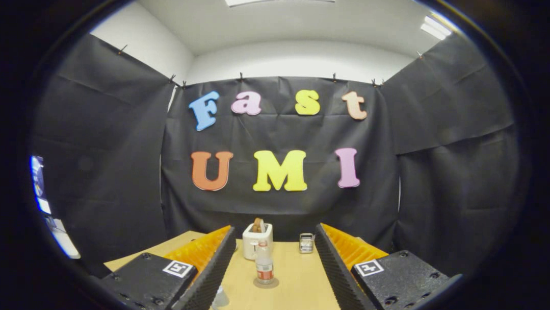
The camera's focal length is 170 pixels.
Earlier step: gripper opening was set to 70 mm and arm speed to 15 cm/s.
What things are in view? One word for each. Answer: Letters, curtains, table, bottle, gripper
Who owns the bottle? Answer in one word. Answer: Unknown
How far back from the orange label seen at [264, 269] is the point at [172, 70] along the optical axis? Roughly is fine. Say it as you would aloud. Answer: one hundred twenty centimetres
how far is the point at [284, 198] from the orange label seen at [264, 269] in real life
Roughly is fine. Say it as you would aloud. Answer: fifty-nine centimetres
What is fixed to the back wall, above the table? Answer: Large colourful letters
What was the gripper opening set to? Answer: The gripper opening was set to 70 mm.
